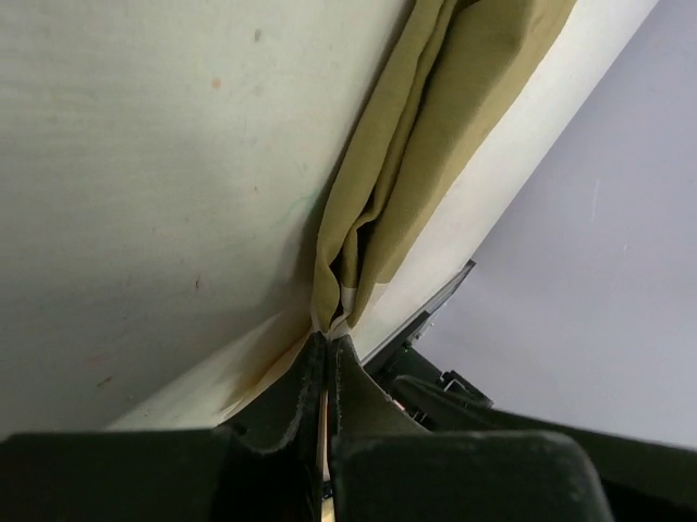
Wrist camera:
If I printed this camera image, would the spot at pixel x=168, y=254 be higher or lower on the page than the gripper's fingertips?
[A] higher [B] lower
A

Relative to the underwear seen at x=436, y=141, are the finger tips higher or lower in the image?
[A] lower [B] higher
A

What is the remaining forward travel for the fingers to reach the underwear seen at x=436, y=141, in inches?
0.7 inches

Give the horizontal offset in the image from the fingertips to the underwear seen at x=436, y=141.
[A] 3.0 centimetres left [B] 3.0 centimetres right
B

